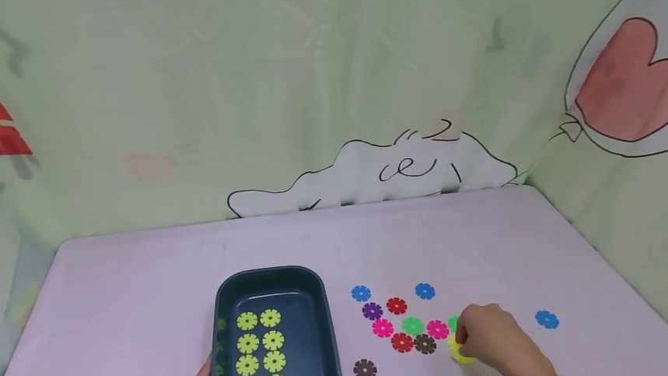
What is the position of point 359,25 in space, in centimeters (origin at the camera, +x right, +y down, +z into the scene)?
(3.1, -22.9, 48.9)

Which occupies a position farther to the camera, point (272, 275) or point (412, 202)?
point (412, 202)

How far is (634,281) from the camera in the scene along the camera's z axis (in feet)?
2.09

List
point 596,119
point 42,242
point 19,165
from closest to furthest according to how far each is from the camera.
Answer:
point 19,165 → point 42,242 → point 596,119

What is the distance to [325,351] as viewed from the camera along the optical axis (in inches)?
21.16

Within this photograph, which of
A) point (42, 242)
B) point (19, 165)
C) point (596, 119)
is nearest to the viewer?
point (19, 165)

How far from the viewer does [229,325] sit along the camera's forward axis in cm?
55.6

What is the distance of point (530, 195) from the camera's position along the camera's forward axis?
848 mm

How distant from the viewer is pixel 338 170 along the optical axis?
70.6 centimetres

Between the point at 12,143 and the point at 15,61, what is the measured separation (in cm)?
17.3

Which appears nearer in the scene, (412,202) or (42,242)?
(42,242)

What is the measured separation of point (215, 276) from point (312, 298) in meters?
0.17

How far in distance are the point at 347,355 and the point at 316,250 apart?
21.2cm

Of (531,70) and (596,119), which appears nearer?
(531,70)

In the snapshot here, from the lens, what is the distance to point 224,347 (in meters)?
0.52

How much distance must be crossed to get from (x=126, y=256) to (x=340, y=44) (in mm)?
540

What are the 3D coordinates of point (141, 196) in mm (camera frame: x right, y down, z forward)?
(-354, 16, 660)

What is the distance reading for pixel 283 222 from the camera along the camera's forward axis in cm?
75.4

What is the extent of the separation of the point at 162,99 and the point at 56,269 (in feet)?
1.34

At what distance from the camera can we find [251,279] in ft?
1.96

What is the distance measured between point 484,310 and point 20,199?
2.351 ft

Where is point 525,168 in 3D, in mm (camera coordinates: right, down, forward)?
(401, -45, 817)

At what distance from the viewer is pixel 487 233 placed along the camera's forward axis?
0.74m
